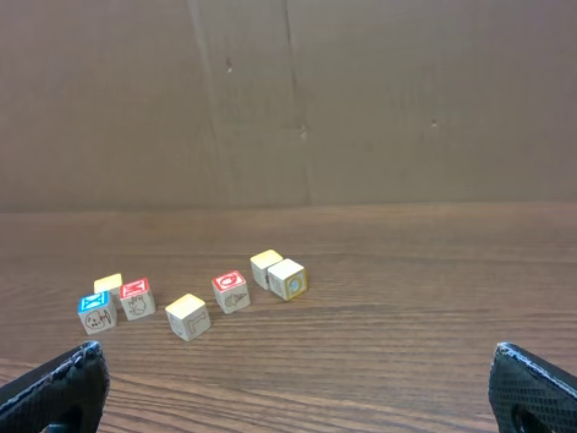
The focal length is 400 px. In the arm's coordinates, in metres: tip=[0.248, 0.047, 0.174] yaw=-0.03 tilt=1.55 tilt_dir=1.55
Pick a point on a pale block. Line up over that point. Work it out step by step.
Pale block: pixel (186, 311)
Going straight down, the gripper lands: below the picture
Offset right in the picture: about -0.133 m
Offset up in the picture: about 0.240 m
Picture right, in the arm's axes = (cos(yaw), sin(yaw)) = (cos(-0.03), sin(-0.03)) = (1.000, -0.030)
Picture up, in the arm's axes = (-sin(yaw), cos(yaw)) = (0.030, 1.000)
Move = offset right * picture right + offset up * picture up = -0.133 * (1.000, -0.030) + 0.240 * (0.030, 1.000) = (-0.126, 0.244) m
Target = tip + move = (0.248, 0.047) + (-0.126, 0.244) = (0.122, 0.291) m
Distance to move = sqrt((-0.126)^2 + 0.244^2) = 0.275 m
Already lined up (within 0.02 m)? 0.275 >= 0.02, so no
